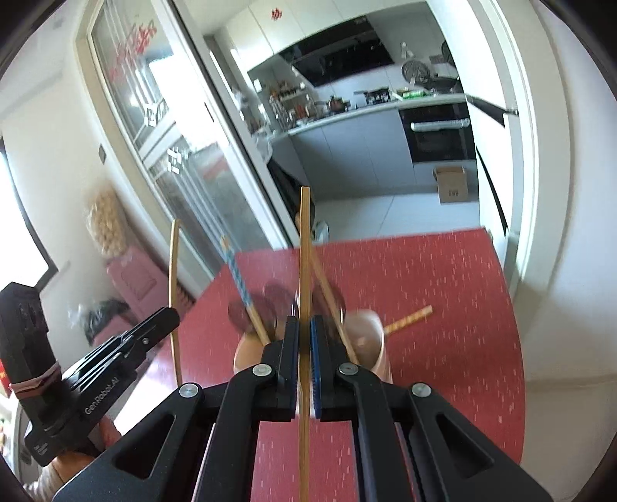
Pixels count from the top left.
Check: the spot at (471,381) nearer than 6 inches to camera? Answer: No
Does the spot at (469,399) appear closer to the camera than the spot at (145,123) in this picture? Answer: Yes
Can you tell how much farther the camera is from the spot at (339,139) than from the spot at (287,404)? Roughly is fine. Answer: ~67 inches
how far the spot at (471,381) from the spot at (162,236)
Roughly is fine. Answer: ~52 inches
